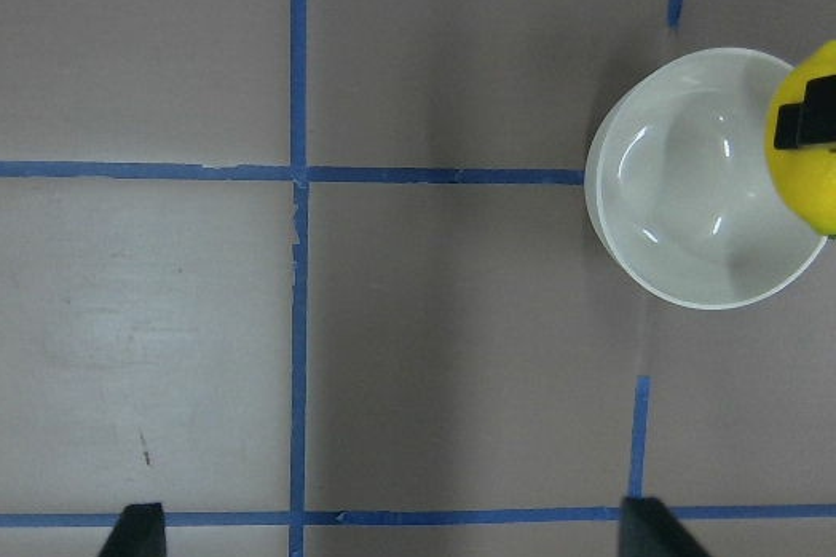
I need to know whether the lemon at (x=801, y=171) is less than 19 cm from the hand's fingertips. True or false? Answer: false
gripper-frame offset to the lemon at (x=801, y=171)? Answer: 8.0 in right, 2.9 in up and 7.5 in forward
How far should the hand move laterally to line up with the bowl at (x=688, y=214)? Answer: 8.8 in right
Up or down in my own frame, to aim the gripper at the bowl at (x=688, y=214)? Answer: up
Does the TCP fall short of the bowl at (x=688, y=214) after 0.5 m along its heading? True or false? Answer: false
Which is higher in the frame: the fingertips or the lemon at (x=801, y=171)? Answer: the lemon at (x=801, y=171)
